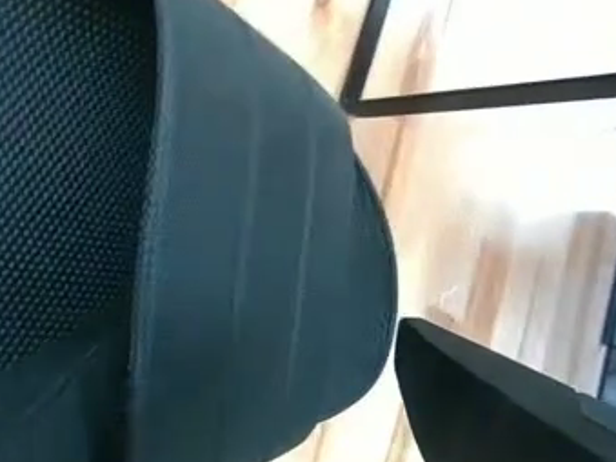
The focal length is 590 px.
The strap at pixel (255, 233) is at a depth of 5 in.
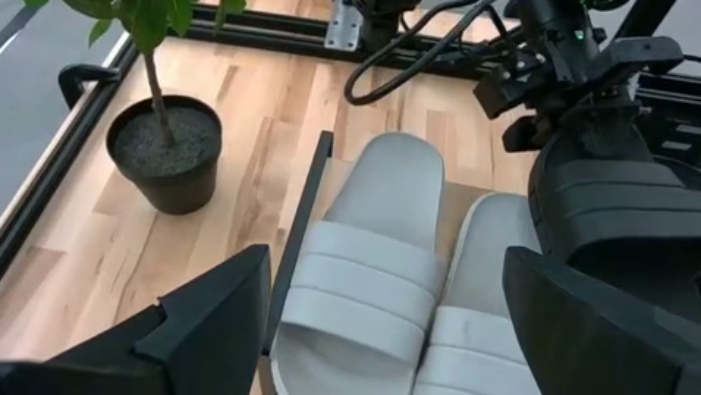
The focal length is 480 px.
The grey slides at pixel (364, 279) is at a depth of 12 in.
